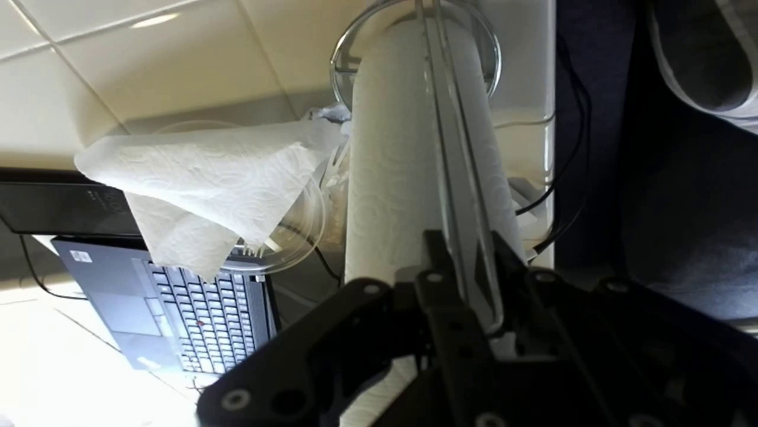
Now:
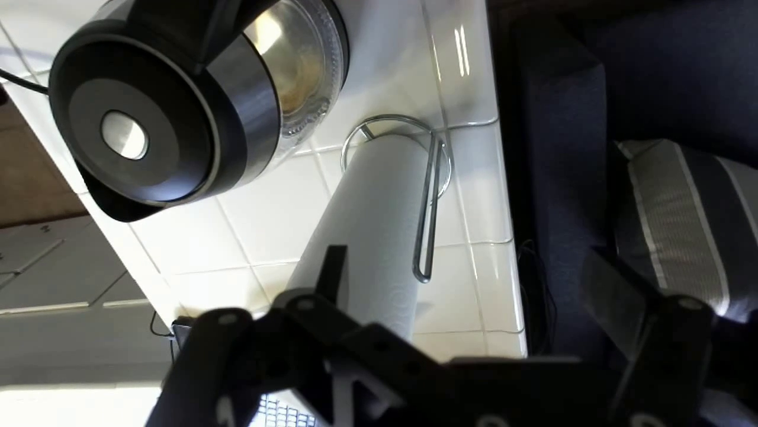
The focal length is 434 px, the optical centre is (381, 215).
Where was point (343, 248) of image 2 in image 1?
on the gripper
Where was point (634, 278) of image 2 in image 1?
on the gripper
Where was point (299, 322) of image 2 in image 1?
on the gripper
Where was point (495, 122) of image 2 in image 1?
out of view
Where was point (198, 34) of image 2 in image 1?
out of view
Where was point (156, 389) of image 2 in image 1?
[17, 290]
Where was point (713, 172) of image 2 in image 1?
out of view
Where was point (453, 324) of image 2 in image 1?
hidden
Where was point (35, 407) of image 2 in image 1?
out of view
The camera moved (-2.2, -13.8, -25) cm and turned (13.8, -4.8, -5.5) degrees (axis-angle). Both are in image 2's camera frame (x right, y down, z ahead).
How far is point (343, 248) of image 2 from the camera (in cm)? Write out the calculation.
In image 1: it moves with the camera, so can't triangulate
Depth ≈ 15.4 cm
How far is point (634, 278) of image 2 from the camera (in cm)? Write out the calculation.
In image 1: it moves with the camera, so can't triangulate
Depth ≈ 13.1 cm
